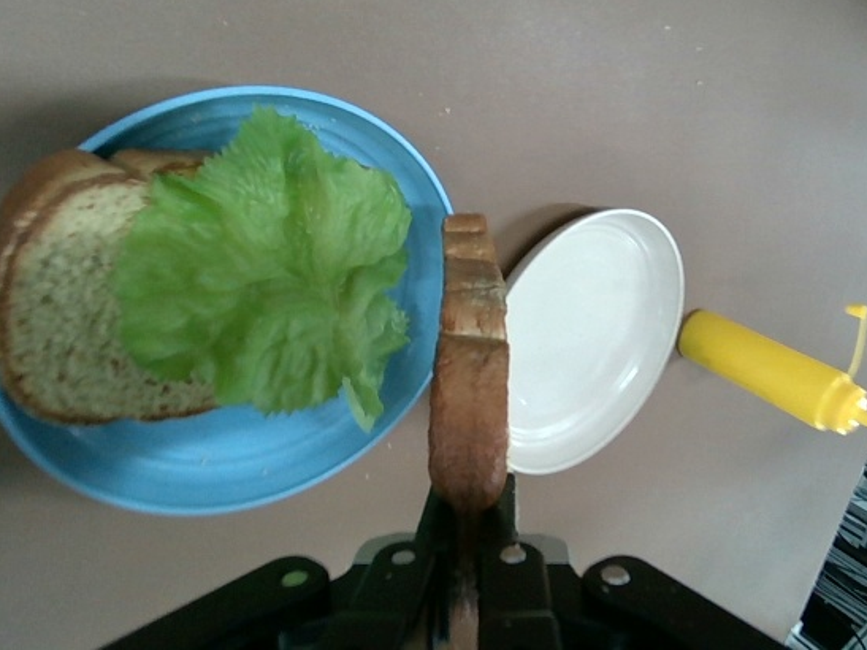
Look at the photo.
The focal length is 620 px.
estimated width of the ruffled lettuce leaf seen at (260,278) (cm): 12
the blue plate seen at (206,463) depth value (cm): 30
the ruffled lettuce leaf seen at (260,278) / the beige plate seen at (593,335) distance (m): 0.30
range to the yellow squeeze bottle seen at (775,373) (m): 0.50
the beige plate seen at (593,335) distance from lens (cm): 48
